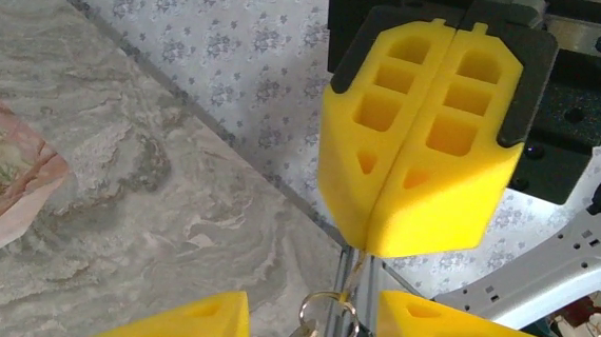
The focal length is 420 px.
**Determine if the end effector, advanced 41 cm along its pointing direction, would still be short of the pink floral box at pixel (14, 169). Yes or no?**
no

**how far sideways is the pink floral box from the tool tip
Roughly is fine.**
left by 21 cm

